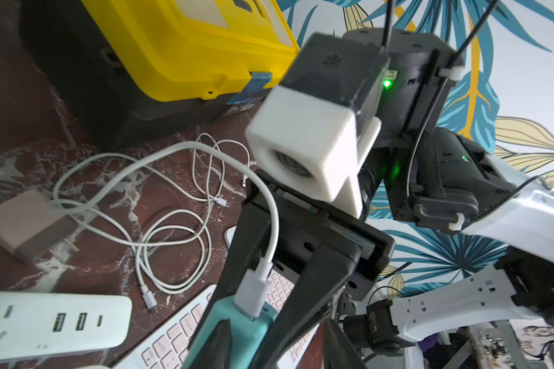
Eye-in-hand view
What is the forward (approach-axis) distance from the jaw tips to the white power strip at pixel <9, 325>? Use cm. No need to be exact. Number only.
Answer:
4
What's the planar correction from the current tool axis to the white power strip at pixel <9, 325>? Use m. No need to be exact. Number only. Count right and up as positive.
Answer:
(-0.19, -0.06)
